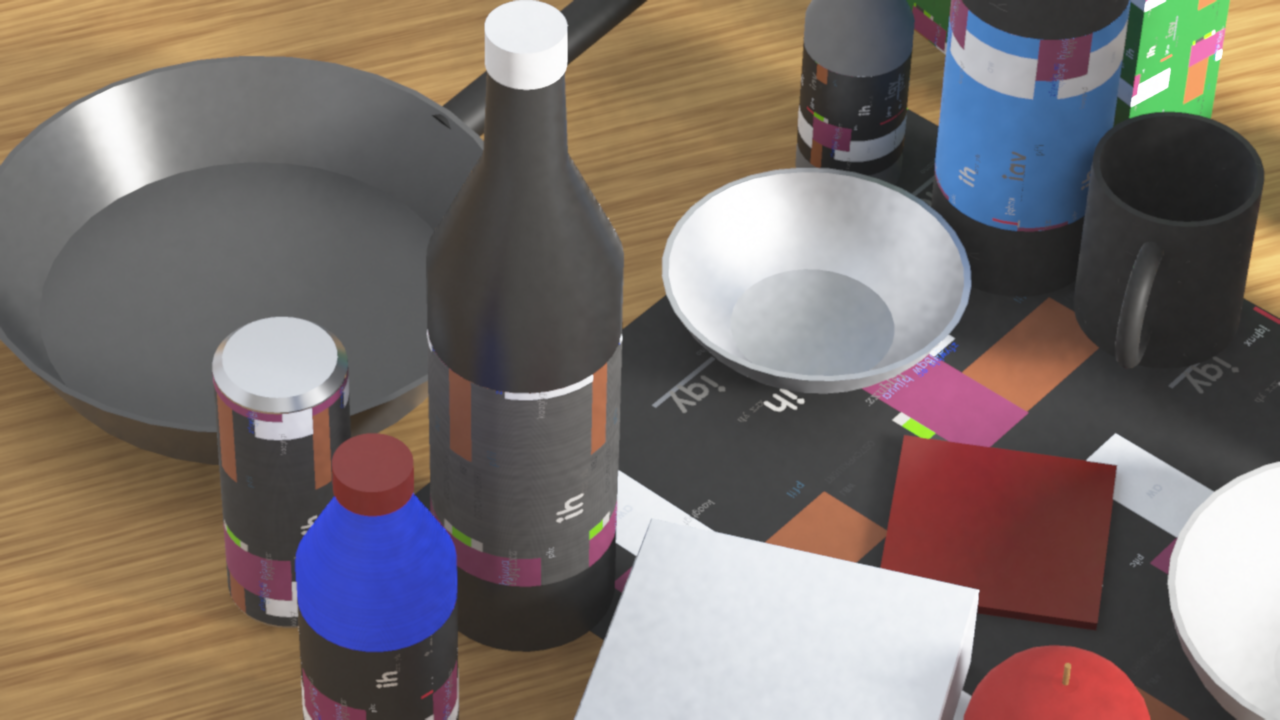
Camera-to-can @ [276, 453] range? No need to be exact.
approx. 1.6 m
Camera-to-point at [1178, 6] range? No need to be exact.
approx. 1.8 m
Camera-to-tile @ [1004, 528] range? No need to be exact.
approx. 1.7 m
Camera-to-pan @ [234, 231] range? No need to be exact.
approx. 1.8 m
Camera-to-point at [499, 626] range? No need to be exact.
approx. 1.7 m
Camera-to-bottle @ [526, 359] range? No need to be exact.
approx. 1.5 m
